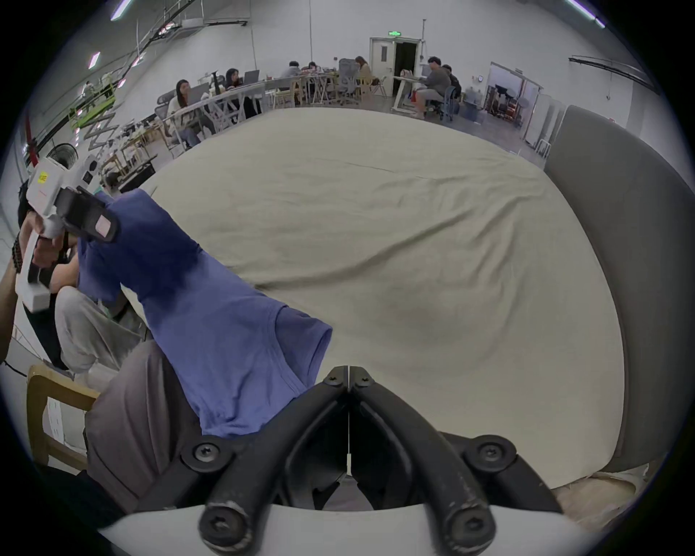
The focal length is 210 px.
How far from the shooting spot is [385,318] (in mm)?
264

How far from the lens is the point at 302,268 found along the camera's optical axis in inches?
12.18

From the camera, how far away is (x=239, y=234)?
1.185 ft

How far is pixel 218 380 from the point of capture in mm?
203

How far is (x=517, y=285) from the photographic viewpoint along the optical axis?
289 millimetres

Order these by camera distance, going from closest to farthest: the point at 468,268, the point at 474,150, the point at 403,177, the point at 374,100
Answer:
the point at 468,268
the point at 403,177
the point at 474,150
the point at 374,100

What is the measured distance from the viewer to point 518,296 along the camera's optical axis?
0.909 ft

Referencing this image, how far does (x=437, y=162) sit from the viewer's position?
0.55m

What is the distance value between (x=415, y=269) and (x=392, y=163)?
38.5 centimetres

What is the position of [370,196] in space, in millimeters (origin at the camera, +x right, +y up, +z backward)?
(50, 176, -420)

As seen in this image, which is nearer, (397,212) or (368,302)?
(368,302)

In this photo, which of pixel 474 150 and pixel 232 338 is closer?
pixel 232 338

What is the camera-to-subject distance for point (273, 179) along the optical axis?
47.6 centimetres

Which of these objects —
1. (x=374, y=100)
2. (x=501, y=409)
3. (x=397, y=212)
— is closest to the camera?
(x=501, y=409)

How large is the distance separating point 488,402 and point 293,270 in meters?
0.34

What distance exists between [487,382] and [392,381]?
0.13 m

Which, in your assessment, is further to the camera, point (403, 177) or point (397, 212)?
point (403, 177)

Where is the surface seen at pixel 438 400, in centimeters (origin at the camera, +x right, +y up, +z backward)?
(10.9, -14.5, -20.2)

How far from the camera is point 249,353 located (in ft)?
0.73

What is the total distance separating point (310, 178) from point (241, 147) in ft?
1.64

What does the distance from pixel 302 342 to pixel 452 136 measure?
1124mm

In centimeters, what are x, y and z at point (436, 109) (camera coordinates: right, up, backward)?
(177.4, 335.3, -292.3)

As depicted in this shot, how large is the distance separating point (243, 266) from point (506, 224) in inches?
22.39
